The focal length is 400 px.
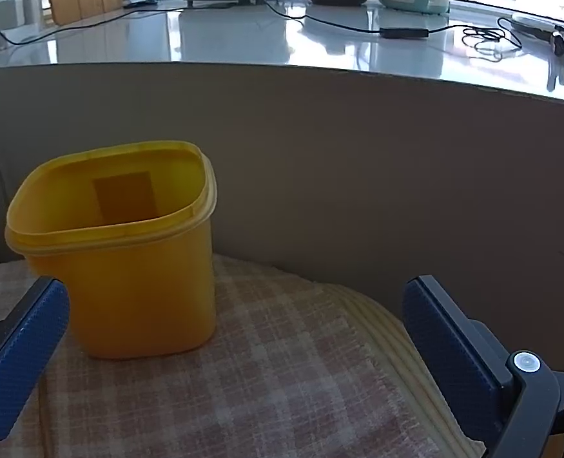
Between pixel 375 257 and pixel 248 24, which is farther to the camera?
pixel 248 24

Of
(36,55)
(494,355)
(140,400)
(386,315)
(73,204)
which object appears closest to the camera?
(494,355)

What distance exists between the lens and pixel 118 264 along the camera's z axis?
0.223 metres

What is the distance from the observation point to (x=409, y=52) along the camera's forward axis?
0.390 meters

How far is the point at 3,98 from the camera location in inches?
15.89

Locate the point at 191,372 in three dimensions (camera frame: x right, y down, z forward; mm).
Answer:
(-68, 115, 295)

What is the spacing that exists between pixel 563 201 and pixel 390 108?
8.76 inches

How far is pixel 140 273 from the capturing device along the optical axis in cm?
23.3

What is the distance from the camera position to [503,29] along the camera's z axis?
63.4 centimetres

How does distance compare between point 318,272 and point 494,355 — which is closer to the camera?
point 494,355

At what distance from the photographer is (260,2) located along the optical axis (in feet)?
2.518

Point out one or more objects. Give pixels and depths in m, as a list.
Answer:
- sill (308, 44): 0.405 m
- cloth (243, 411): 0.263 m
- tub (128, 243): 0.211 m

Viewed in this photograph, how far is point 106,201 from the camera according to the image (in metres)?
0.311

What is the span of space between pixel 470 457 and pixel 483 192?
0.247m

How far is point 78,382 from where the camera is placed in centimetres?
27.3

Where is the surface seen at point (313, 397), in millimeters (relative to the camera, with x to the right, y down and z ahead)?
(25, 123, 270)

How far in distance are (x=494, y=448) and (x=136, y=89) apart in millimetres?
404

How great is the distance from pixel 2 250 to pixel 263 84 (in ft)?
1.931
